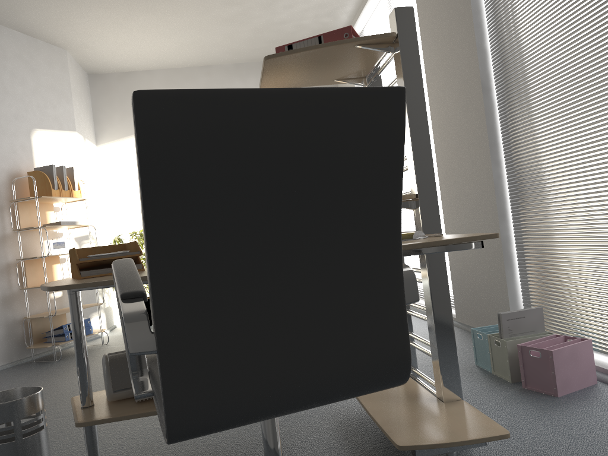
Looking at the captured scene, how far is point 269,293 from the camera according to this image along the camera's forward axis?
947 mm

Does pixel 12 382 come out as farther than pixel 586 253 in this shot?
Yes

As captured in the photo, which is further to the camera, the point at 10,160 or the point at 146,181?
the point at 10,160

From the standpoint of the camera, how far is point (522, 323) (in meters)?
2.48

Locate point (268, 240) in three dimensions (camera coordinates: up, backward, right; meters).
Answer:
(-0.02, -0.93, -0.06)

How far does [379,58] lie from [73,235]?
4.13 m

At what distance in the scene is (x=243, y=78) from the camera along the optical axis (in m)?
6.50

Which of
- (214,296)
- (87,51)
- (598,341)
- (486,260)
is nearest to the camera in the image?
(214,296)

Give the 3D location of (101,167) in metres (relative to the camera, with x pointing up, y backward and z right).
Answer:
(0.72, -6.24, -2.40)

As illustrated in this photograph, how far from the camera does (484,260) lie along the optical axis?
10.8ft

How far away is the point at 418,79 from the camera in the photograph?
1.90m

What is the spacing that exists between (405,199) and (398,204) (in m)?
0.92

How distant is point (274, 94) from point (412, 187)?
1.15 meters

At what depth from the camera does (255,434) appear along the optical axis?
7.12 ft

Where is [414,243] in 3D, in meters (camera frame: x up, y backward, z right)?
(-0.04, -1.47, 0.31)

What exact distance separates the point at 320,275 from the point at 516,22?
239 centimetres

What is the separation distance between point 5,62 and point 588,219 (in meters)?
4.82

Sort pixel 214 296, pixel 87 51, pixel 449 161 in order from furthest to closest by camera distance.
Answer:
pixel 87 51 → pixel 449 161 → pixel 214 296

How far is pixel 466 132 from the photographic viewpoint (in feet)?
10.9

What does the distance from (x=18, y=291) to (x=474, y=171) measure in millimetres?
3869

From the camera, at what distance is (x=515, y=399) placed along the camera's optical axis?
2204 mm

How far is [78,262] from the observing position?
185cm

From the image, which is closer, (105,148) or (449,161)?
(449,161)
